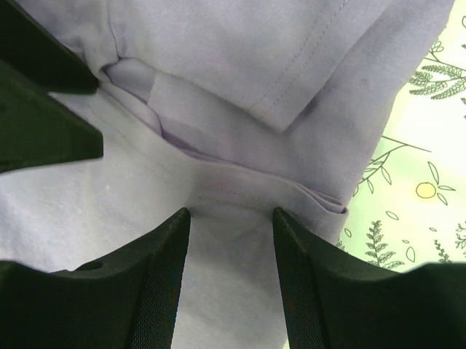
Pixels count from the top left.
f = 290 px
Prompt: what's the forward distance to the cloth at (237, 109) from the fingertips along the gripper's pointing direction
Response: 3.6cm from the fingertips.

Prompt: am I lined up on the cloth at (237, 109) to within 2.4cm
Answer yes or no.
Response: No

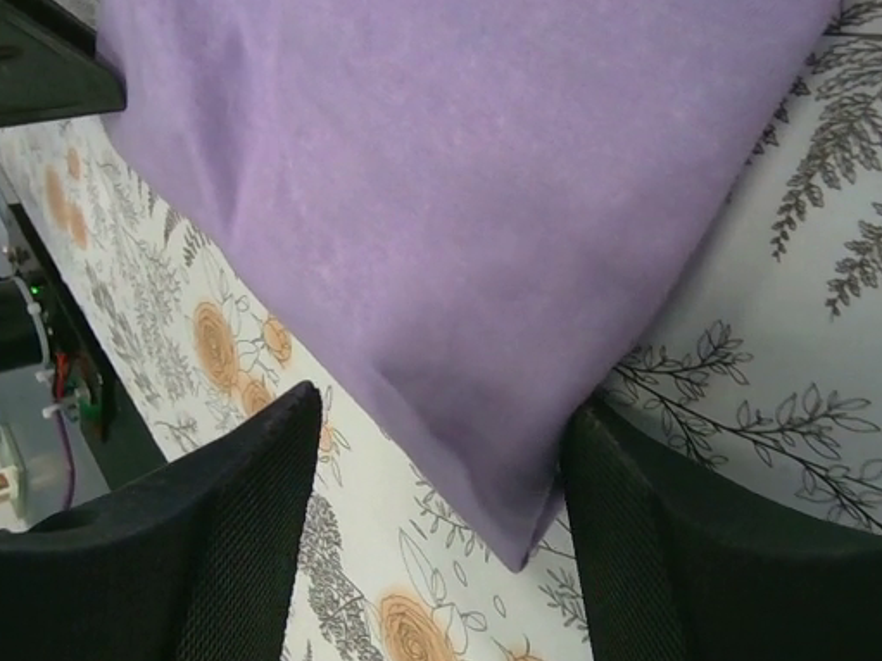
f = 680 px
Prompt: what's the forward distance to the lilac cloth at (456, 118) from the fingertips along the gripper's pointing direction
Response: 4.1cm from the fingertips.

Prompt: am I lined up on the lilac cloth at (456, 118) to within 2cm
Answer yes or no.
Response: No

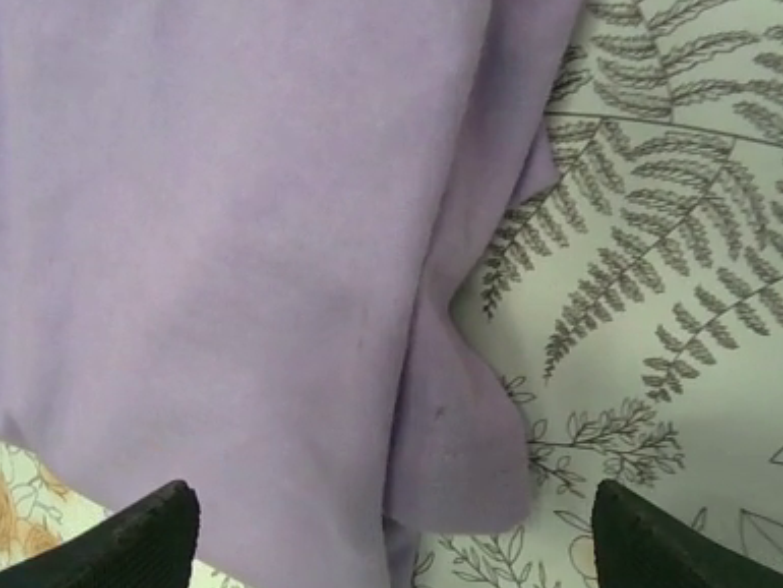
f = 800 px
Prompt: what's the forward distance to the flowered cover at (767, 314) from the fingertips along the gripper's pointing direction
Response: 1.9cm from the fingertips.

